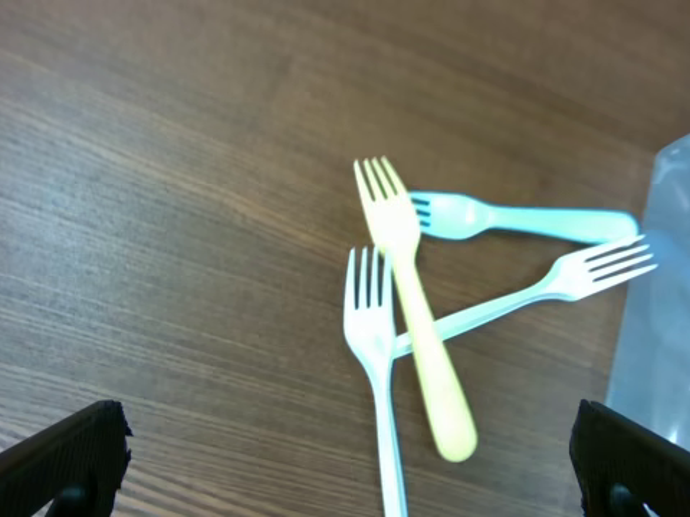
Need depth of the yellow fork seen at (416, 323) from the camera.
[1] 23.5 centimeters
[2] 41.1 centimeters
1
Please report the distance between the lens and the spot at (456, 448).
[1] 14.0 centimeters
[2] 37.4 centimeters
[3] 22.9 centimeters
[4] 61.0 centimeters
3
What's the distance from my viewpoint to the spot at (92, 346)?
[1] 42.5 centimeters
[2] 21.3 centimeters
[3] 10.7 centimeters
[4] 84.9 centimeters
2
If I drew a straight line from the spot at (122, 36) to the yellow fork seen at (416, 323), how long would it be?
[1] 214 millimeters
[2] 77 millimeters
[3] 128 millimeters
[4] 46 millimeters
1
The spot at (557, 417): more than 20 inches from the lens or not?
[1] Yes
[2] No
2
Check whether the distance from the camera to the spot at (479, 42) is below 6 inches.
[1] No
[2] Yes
1
